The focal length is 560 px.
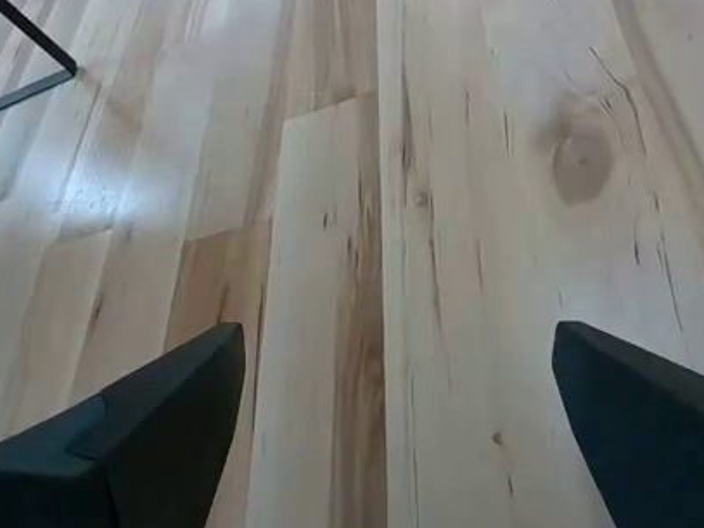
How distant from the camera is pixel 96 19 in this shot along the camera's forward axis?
0.38m

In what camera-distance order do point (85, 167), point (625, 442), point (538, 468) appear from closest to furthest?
point (625, 442), point (538, 468), point (85, 167)

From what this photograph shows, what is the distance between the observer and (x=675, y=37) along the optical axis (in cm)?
17.5

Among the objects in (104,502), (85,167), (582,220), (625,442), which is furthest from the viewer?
(85,167)

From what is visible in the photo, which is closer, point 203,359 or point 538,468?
point 203,359

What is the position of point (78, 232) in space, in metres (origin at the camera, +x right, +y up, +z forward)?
(-0.130, 0.015, 0.265)

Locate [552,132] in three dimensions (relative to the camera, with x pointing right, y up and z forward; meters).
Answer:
(0.064, 0.042, 0.178)

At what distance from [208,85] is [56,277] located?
0.12 metres

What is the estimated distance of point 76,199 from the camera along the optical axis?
279 millimetres

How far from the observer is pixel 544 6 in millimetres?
205

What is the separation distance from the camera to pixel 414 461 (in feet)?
0.49

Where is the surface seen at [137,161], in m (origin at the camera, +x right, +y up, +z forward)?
(-0.105, 0.050, 0.272)

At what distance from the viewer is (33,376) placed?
0.756 ft

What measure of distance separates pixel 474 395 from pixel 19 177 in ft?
0.95

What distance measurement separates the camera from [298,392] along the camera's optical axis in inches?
6.86

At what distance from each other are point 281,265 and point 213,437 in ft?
0.38

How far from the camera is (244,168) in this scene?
0.769ft

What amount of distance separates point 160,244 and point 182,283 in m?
0.03

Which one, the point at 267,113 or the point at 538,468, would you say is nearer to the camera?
the point at 538,468

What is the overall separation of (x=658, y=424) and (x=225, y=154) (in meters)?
0.21

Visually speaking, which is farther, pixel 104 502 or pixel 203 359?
pixel 203 359

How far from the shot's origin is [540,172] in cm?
17.3

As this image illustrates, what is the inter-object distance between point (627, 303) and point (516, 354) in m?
0.03
